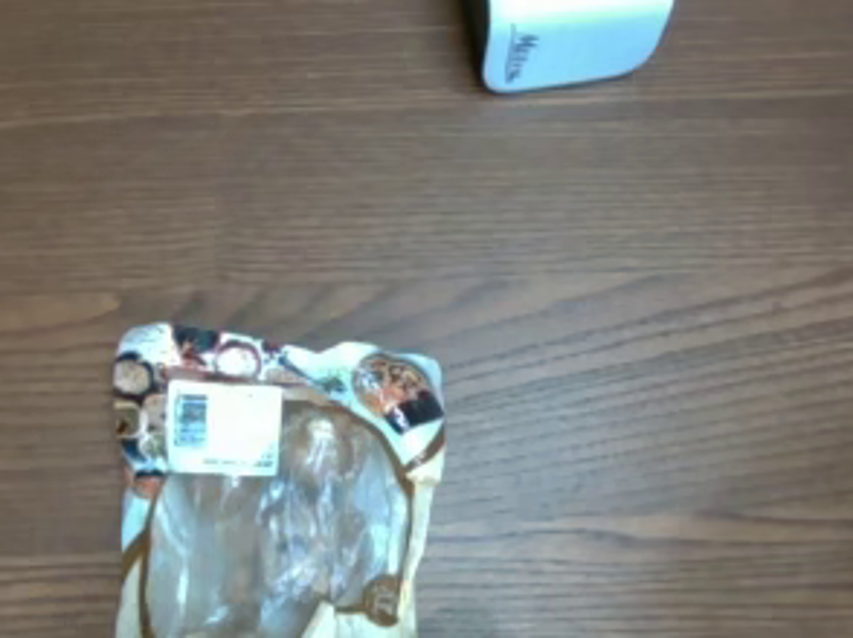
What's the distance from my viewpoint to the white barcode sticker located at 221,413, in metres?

0.410

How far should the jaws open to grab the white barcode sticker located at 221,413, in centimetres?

4.7

